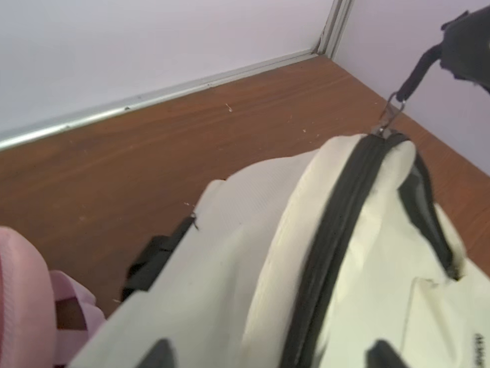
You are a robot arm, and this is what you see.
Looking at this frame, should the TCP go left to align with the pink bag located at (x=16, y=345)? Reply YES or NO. YES
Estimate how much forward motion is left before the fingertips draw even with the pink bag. 7.2 cm
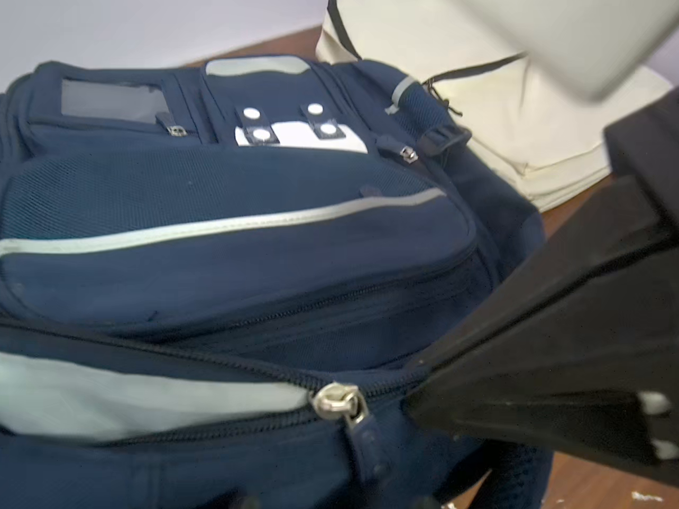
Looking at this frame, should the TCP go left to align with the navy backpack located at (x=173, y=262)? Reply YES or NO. YES
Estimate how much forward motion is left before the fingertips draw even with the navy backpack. 7.8 cm
